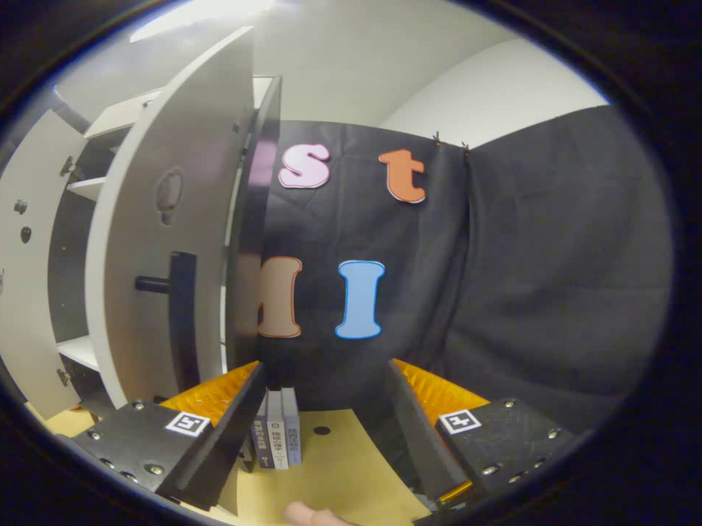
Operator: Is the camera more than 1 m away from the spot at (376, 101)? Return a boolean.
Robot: True
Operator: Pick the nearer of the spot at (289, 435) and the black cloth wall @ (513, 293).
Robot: The spot at (289, 435)
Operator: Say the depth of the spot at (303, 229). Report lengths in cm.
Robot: 78 cm
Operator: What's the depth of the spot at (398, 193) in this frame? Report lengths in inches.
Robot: 33 in
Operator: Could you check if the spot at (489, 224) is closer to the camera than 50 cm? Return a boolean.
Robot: False
